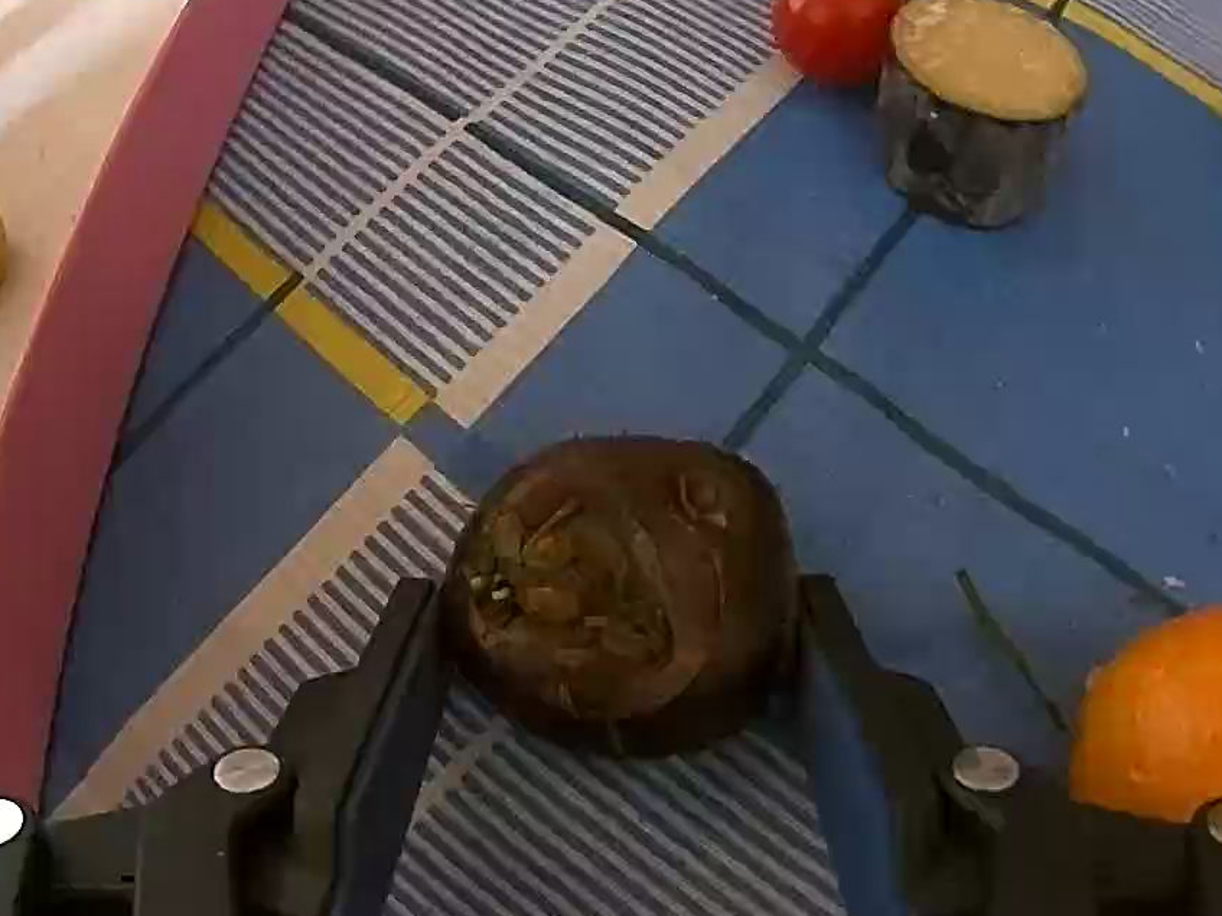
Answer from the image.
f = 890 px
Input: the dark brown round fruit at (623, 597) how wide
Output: 4.4 cm.
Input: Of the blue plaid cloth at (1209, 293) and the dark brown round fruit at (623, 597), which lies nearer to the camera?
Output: The dark brown round fruit.
